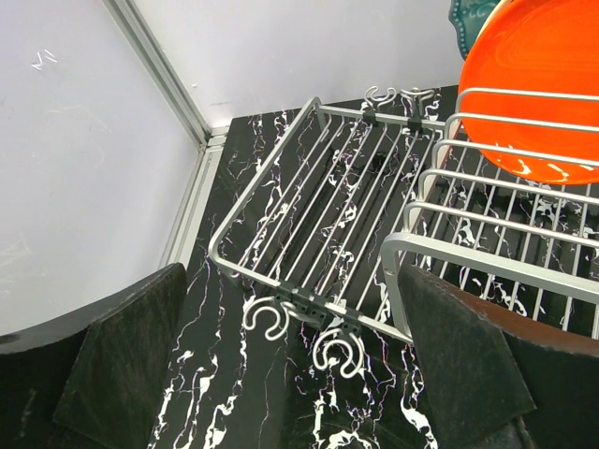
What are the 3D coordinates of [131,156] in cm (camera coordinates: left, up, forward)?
(26.8, 11.3, 57.5)

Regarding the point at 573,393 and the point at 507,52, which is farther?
the point at 507,52

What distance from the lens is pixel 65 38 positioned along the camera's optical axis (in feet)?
1.507

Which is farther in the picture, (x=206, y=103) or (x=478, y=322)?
(x=206, y=103)

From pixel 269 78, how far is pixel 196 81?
0.455 ft

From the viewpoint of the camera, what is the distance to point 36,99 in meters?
0.421

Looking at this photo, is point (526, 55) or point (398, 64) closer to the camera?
point (526, 55)

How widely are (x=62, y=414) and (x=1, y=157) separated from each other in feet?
1.403

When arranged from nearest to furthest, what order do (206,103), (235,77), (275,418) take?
1. (275,418)
2. (235,77)
3. (206,103)

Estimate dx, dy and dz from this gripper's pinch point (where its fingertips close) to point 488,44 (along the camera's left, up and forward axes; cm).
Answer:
(-14.0, 15.5, 11.7)

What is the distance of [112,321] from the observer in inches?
3.47

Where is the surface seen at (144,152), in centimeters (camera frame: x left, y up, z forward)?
(26.0, 12.5, 60.4)

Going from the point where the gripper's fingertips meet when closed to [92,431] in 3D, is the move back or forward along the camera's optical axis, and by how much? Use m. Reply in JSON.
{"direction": "back", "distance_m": 0.069}

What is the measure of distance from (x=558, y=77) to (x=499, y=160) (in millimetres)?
72

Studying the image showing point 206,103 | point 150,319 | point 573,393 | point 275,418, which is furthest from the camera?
point 206,103

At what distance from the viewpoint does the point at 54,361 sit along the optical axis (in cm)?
6.7

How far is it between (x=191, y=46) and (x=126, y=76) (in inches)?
4.79

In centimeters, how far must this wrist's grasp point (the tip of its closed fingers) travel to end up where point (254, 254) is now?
38.9

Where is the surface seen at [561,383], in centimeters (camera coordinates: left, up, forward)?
(-4.4, -2.6, 6.0)

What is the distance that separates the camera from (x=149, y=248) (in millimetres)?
607

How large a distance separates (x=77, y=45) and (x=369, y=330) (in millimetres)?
524

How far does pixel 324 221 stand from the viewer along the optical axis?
1.760ft

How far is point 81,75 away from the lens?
484 millimetres

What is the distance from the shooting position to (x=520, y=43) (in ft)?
0.867

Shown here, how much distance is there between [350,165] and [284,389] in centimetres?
34.4

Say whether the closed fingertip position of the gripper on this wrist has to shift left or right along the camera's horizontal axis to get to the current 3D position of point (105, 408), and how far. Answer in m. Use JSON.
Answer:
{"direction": "left", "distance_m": 0.044}

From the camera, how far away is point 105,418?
0.084 metres
